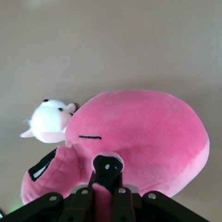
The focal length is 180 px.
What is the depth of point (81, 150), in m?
0.182
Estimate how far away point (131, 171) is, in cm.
16.7
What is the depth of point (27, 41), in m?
0.583
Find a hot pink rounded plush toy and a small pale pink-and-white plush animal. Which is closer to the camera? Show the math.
Hot pink rounded plush toy: pixel (141, 134), depth ≈ 18.3 cm
Small pale pink-and-white plush animal: pixel (49, 120), depth ≈ 42.5 cm
Compare the depths: 18.3 < 42.5
Answer: hot pink rounded plush toy
